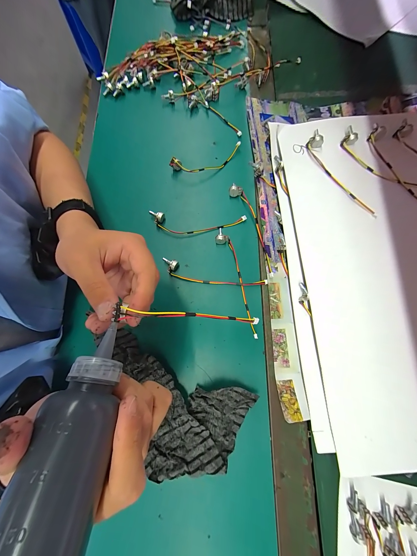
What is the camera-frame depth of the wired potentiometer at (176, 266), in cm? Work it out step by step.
Opposite edges: (163, 261), (267, 283)
Physical size parallel to the image plane ≈ 16.4 cm
Apparent size = √((267 − 163)² + (283 − 261)²) = 106 px
Focal length ≈ 200 px
Distance from the camera = focal length × physical size / apparent size = 200 × 16.4 / 106 = 30.9 cm
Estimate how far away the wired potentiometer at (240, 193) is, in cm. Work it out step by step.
Opposite edges: (229, 188), (272, 270)
Physical size parallel to the image plane ≈ 14.9 cm
Apparent size = √((272 − 229)² + (270 − 188)²) = 93 px
Distance from the camera = focal length × physical size / apparent size = 200 × 14.9 / 93 = 32.0 cm
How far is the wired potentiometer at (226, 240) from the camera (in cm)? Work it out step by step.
Opposite edges: (217, 235), (258, 337)
Physical size parallel to the image plane ≈ 16.8 cm
Apparent size = √((258 − 217)² + (337 − 235)²) = 110 px
Distance from the camera = focal length × physical size / apparent size = 200 × 16.8 / 110 = 30.5 cm
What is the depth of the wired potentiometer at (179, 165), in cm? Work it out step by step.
Opposite edges: (168, 164), (239, 146)
Physical size parallel to the image plane ≈ 13.0 cm
Apparent size = √((239 − 168)² + (164 − 146)²) = 73 px
Distance from the camera = focal length × physical size / apparent size = 200 × 13.0 / 73 = 35.6 cm
